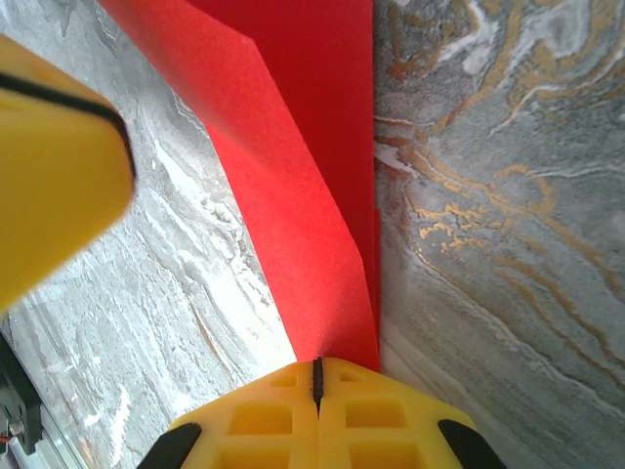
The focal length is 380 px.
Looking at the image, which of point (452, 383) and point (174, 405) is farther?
point (174, 405)

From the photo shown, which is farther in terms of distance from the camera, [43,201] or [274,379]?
[274,379]

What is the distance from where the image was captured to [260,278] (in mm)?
104

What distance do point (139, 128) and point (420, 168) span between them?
0.324ft

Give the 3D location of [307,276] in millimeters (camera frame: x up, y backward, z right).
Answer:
(-10, -90, -2)

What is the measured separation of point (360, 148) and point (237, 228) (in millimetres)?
45

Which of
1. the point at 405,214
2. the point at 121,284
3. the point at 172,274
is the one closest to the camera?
the point at 405,214

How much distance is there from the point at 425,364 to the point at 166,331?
0.102 m

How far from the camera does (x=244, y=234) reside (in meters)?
0.105

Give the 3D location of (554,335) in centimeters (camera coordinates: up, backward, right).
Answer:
(-1.7, -6.2, 4.0)

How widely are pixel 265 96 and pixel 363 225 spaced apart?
35 mm

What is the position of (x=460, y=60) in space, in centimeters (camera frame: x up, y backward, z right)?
(2.9, -6.3, 2.4)

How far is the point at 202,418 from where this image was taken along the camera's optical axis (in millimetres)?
66

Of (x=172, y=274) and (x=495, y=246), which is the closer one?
(x=495, y=246)

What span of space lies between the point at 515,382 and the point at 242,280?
7.1 cm

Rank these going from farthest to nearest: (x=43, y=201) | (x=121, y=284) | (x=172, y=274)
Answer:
(x=121, y=284)
(x=172, y=274)
(x=43, y=201)

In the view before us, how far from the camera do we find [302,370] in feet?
0.273

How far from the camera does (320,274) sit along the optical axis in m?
0.087

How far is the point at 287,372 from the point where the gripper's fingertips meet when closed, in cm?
1.4

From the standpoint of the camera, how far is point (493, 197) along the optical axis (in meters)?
0.064

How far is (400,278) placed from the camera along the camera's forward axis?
3.06 inches

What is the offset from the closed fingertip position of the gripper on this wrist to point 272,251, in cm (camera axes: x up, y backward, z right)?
(3.1, -0.2, -1.1)

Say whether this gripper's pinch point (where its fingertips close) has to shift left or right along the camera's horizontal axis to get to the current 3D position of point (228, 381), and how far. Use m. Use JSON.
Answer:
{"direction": "left", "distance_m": 0.029}

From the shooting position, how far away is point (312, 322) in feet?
0.304

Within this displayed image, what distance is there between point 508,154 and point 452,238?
0.017 m

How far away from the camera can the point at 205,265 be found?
0.119 metres

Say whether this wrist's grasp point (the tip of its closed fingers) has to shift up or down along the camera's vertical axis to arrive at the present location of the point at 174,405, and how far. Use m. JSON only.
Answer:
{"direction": "down", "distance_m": 0.033}
